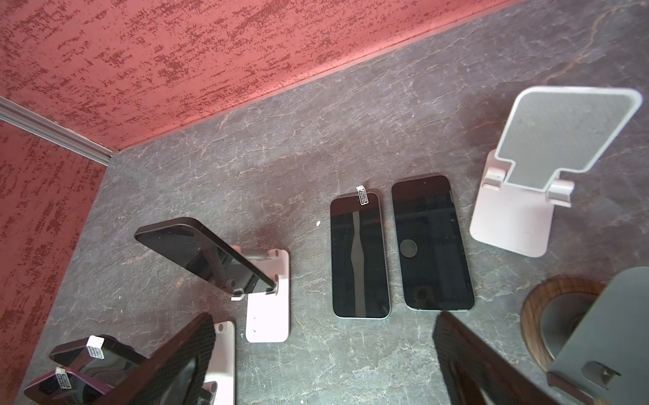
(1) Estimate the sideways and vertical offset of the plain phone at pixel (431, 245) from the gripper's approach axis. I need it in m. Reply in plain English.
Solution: The sideways and vertical offset from the gripper's axis to the plain phone at pixel (431, 245) is 0.131 m to the right and 0.078 m down.
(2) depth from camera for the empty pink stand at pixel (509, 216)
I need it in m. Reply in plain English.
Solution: Looks like 0.246 m.
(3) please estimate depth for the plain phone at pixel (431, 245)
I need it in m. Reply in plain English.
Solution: The depth is 0.264 m.
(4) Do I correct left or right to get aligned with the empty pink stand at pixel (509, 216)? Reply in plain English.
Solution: Right.
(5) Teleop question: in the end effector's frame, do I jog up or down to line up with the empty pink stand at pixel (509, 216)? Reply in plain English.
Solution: Go down.
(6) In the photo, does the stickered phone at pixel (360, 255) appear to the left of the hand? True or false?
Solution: False
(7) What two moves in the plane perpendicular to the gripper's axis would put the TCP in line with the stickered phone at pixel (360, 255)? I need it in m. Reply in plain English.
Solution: Shift 0.054 m to the right and 0.106 m down.
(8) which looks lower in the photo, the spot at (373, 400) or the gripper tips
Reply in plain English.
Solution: The spot at (373, 400) is lower in the photo.
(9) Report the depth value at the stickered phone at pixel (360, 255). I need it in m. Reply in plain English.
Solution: Around 0.291 m.
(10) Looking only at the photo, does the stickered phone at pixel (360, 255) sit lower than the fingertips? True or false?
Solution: False.
